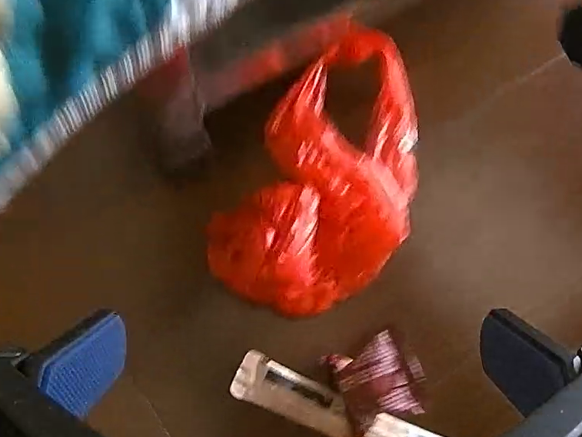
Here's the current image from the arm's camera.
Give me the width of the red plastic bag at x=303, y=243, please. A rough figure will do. 109 millimeters
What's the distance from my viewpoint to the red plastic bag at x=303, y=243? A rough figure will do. 341 millimeters
